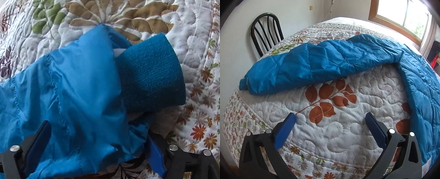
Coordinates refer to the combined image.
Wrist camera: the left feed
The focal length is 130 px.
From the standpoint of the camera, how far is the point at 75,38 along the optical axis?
0.441 feet

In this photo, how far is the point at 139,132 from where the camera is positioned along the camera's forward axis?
0.303 feet

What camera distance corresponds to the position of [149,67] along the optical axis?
8.5cm

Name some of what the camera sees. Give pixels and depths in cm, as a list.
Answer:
- knit cuff [150, 73]: 8.4 cm

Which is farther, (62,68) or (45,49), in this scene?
(45,49)

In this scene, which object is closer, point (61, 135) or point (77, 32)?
point (61, 135)

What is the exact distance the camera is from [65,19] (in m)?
0.139

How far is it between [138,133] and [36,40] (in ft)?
0.533

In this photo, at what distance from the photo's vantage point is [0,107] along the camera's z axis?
128 millimetres

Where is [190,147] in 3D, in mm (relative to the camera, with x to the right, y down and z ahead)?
(71, 50, 90)

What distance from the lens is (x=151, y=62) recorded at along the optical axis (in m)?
0.085

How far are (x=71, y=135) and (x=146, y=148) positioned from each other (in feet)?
0.217

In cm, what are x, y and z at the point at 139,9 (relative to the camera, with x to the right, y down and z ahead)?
(3.7, -9.2, 12.8)

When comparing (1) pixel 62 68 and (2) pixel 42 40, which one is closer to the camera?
(1) pixel 62 68

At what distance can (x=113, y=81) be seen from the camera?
0.273 feet

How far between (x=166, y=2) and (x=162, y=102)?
118mm

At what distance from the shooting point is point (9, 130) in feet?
0.385

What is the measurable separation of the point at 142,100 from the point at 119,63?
3.0cm
